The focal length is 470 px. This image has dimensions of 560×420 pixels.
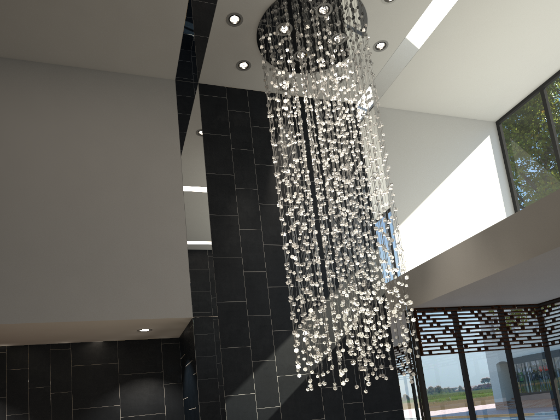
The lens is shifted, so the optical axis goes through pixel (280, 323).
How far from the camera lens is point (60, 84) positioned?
18.3 feet

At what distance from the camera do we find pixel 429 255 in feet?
22.3

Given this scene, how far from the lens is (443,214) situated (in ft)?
23.1

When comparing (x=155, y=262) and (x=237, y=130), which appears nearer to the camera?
(x=155, y=262)

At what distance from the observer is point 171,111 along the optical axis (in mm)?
5961

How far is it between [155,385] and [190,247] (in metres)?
2.03

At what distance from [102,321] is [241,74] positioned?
363 cm

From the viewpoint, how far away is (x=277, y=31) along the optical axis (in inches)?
199

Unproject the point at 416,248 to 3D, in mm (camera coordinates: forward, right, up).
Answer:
(6747, 1952, 1069)

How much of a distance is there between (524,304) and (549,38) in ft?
11.5

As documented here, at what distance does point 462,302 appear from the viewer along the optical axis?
252 inches

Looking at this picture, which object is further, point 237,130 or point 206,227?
point 237,130

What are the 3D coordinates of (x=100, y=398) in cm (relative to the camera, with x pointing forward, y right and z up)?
(619, -236, -99)

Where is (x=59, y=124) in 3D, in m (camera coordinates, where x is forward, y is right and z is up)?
(5.47, -2.55, 2.31)

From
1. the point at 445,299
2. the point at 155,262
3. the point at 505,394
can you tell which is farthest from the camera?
the point at 505,394

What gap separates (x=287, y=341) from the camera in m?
5.81

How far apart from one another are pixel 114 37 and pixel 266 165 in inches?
87.7

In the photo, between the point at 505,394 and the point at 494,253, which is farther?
the point at 505,394

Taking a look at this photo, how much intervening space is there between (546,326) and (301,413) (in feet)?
13.6

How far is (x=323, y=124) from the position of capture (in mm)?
5526

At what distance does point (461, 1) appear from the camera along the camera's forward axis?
5335 millimetres

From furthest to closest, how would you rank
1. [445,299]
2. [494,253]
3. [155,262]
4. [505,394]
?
[505,394] > [445,299] > [155,262] > [494,253]

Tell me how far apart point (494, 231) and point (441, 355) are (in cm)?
209
